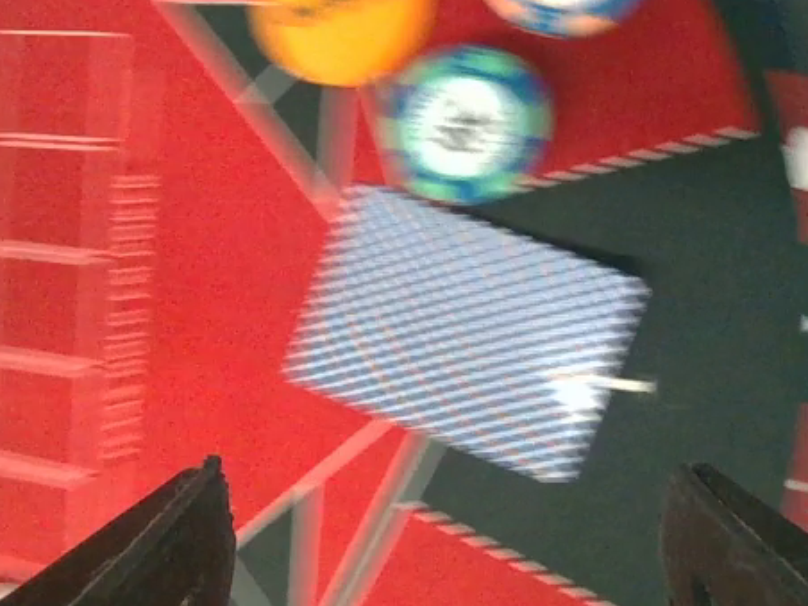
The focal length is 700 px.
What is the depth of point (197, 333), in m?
0.218
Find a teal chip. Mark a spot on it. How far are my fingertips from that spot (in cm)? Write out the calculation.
Where the fingertips would meet: pixel (445, 501), depth ≈ 9.6 cm
Teal chip: pixel (471, 108), depth ≈ 18.3 cm
Forward = object depth − fingertip depth = 18.3 − 9.6 = 8.7 cm
Right of the fingertips ≈ 0.9 cm
Down from the fingertips ≈ -7.2 cm
Total distance = √(forward² + right² + down²) = √(8.7² + 0.9² + (-7.2)²) = 11.3 cm
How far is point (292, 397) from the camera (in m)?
0.212
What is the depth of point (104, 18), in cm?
22.2
